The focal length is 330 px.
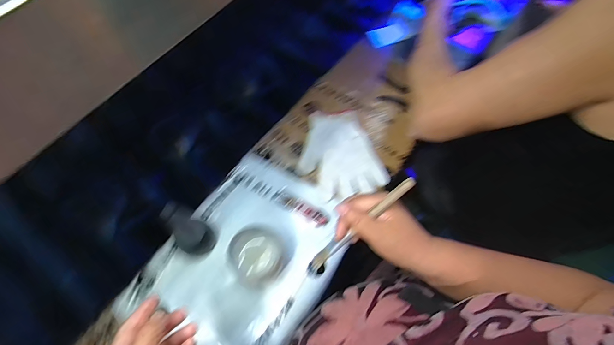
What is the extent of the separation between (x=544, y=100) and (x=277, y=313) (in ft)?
1.947

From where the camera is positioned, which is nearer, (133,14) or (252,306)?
(252,306)

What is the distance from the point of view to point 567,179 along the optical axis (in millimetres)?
577

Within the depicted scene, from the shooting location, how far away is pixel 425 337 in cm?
27.1

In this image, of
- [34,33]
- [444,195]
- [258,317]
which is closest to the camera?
[258,317]

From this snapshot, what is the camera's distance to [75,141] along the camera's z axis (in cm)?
61.7

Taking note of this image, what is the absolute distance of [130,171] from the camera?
648 millimetres

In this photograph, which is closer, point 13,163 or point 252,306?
point 252,306

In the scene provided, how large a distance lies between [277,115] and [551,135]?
1.742 feet

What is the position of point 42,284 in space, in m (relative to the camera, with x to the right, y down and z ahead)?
(-0.453, 0.192, 0.573)

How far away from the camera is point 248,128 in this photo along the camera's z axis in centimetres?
73.8

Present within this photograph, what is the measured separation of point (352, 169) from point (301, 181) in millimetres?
98

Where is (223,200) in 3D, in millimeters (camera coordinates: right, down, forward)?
(-148, 50, 586)

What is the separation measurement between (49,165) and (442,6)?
81.4 cm

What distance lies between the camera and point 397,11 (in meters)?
0.851

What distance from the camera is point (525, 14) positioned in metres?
0.712

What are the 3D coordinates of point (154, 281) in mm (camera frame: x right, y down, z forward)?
(-240, 172, 522)

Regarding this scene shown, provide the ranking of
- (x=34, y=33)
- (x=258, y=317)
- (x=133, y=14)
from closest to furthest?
1. (x=258, y=317)
2. (x=34, y=33)
3. (x=133, y=14)

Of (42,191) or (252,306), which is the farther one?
(42,191)

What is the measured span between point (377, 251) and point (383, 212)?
0.147ft

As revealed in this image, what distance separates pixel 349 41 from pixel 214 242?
639mm

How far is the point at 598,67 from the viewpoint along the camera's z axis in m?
0.417

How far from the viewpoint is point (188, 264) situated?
0.531 meters
